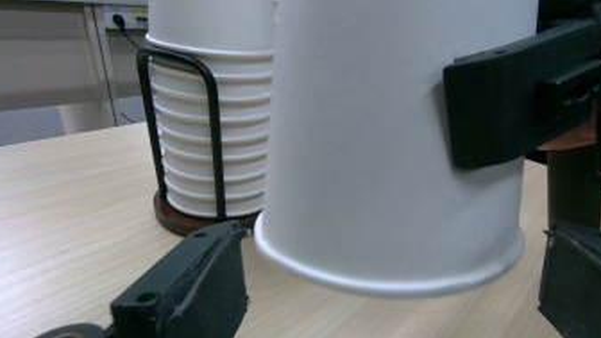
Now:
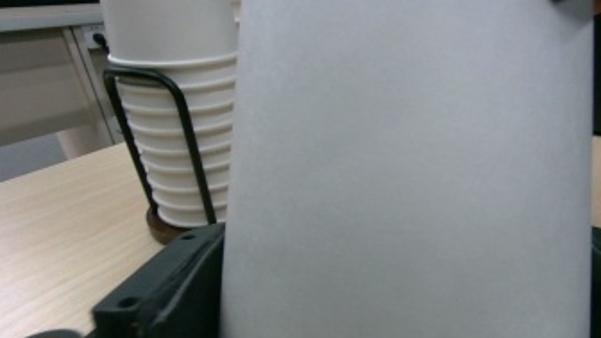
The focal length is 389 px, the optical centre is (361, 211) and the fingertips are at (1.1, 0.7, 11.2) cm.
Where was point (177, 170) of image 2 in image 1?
[195, 157]
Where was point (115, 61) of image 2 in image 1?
[153, 41]
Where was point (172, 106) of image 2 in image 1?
[202, 93]
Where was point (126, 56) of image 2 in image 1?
[164, 37]
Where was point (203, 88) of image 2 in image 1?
[235, 80]
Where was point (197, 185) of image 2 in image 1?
[213, 174]
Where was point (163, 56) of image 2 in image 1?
[202, 43]
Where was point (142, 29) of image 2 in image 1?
[186, 14]
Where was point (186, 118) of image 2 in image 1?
[215, 107]
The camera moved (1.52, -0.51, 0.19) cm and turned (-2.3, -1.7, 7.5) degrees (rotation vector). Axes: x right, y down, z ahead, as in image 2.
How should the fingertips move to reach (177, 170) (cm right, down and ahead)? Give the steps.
Same point in image 1: (195, 157)
Lens distortion: small
Corrected for the turn = (195, 157) rotated by (2.3, 1.7, -7.5) degrees = (201, 163)
Parallax in x = 201 - 177 = 24 px
Pixels from centre = 201 - 361 = -160 px
Depth = (focal length * move right - pixels from centre * move ahead) / parallax = (389 * 1.52 - (-160) * 0.19) / 24 = (591.28 - (-30.4)) / 24 = 621.68 / 24 = 25.9 cm
Right of the camera = (x - centre x) * depth / focal length = (177 - 361) * 25.9 / 389 = -12.3 cm
Down from the camera = (y - centre y) * depth / focal length = (170 - 211) * 25.9 / 389 = -2.7 cm
Offset = (right, down, depth) - fingertips = (-12.3, -2.7, 25.9) - (1.1, 0.7, 11.2) = (-13.4, -3.4, 14.7) cm
Between the fingers? no
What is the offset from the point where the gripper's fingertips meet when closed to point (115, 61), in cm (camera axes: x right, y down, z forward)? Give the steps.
Same point in image 1: (153, 41)
Lens distortion: small
Corrected for the turn = (153, 41) rotated by (2.3, 1.7, -7.5) degrees = (143, 53)
Parallax in x = 143 - 115 = 28 px
Pixels from centre = 143 - 361 = -218 px
Depth = (focal length * move right - pixels from centre * move ahead) / parallax = (389 * 1.52 - (-218) * 0.19) / 28 = (591.28 - (-41.42)) / 28 = 632.7 / 28 = 22.6 cm
Right of the camera ≈ -14.5 cm
Down from the camera ≈ -8.8 cm
Offset = (right, down, depth) - fingertips = (-14.5, -8.8, 22.6) - (1.1, 0.7, 11.2) = (-15.6, -9.5, 11.4) cm
Between the fingers? no
